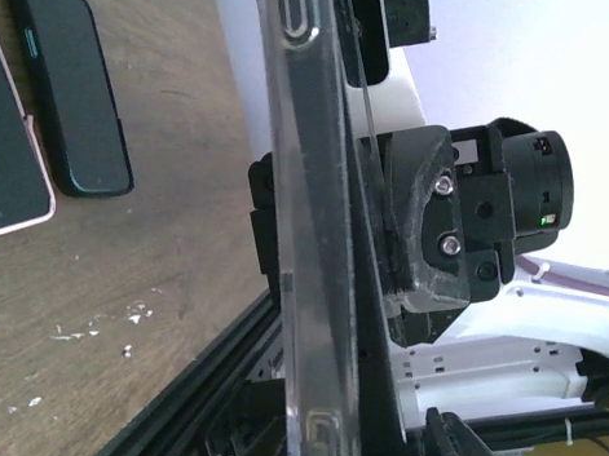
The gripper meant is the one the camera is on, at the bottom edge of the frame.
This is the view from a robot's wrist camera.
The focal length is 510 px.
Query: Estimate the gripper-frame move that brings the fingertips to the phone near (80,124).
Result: 0.194 m left / 0.011 m up / 0.278 m forward
